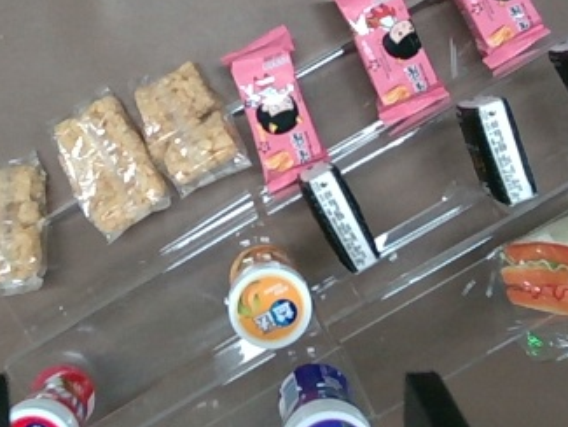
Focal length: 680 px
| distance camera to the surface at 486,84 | 23.7 inches |
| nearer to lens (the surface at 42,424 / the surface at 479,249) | the surface at 42,424 |
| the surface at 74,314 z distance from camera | 24.1 inches |
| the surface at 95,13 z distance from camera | 22.7 inches |
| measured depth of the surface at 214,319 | 24.4 inches |
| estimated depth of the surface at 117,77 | 23.1 inches |
